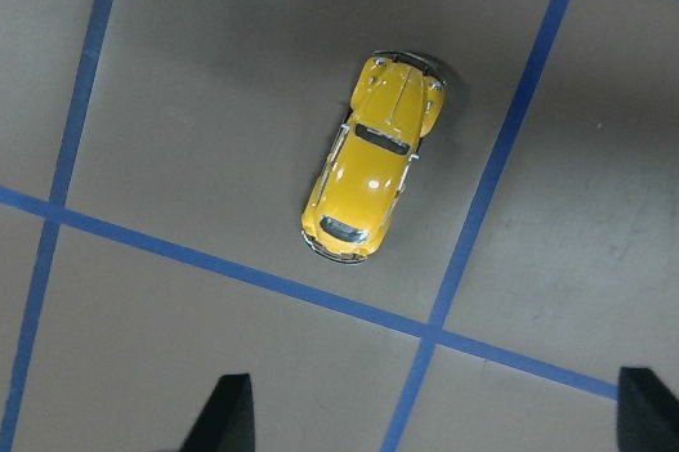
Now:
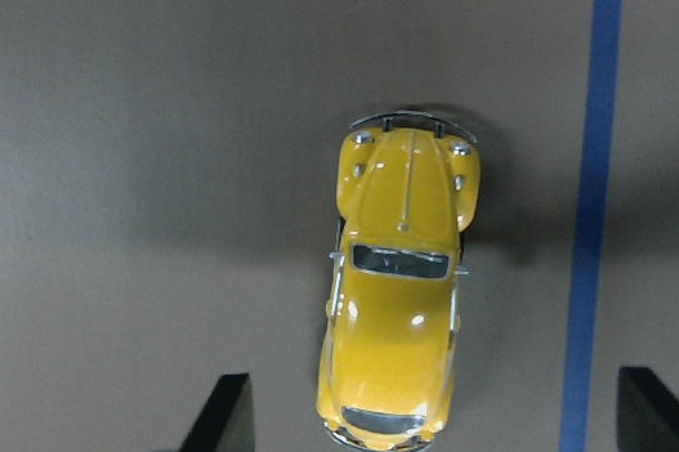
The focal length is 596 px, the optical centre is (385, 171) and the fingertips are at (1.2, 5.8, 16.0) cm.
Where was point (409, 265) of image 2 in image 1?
[386, 143]
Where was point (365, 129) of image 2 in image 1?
[382, 57]
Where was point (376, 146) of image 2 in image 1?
[386, 69]
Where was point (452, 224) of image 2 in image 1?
[418, 129]
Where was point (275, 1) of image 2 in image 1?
out of view
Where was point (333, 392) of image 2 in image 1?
[317, 209]
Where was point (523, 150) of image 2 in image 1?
[473, 98]
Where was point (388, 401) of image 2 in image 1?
[350, 218]
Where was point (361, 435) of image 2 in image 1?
[325, 240]
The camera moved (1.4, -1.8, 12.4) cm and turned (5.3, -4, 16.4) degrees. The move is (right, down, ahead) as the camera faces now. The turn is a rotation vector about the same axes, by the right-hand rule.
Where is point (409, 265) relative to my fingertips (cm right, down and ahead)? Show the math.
Same point in image 1: (386, 143)
Lens distortion: small
Corrected for the turn = (386, 143) rotated by (-5.3, 4, -16.4) degrees = (427, 192)
Parallax in y = 192 - 265 = -73 px
Pixels from centre = 192 - 171 = 21 px
Depth = (focal length * move down - pixels from centre * move ahead) / parallax = (596 * (-1.8) - 21 * 12.4) / (-73) = (-1072.8 - 260.4) / (-73) = -1333.2 / (-73) = 18.3 cm
Right of the camera = (x - centre x) * depth / focal length = (409 - 385) * 18.3 / 596 = 0.7 cm
Down from the camera = (y - centre y) * depth / focal length = (265 - 171) * 18.3 / 596 = 2.9 cm
Offset = (right, down, depth) - fingertips = (0.7, 2.9, 18.3) - (1.2, 5.8, 16.0) = (-0.5, -2.9, 2.3) cm
Is that point where the fingertips would close? no
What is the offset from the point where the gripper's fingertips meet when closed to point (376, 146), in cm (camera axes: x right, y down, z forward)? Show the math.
Same point in image 1: (386, 69)
Lens distortion: small, but the parallax is too slight for a reliable depth
Depth by eye: about 19.7 cm
Right of the camera = (x - centre x) * depth / focal length = (376 - 385) * 19.7 / 596 = -0.3 cm
Down from the camera = (y - centre y) * depth / focal length = (146 - 171) * 19.7 / 596 = -0.8 cm
Offset = (right, down, depth) - fingertips = (-0.3, -0.8, 19.7) - (1.2, 5.8, 16.0) = (-1.5, -6.6, 3.7) cm
Is that point where the fingertips would close? no
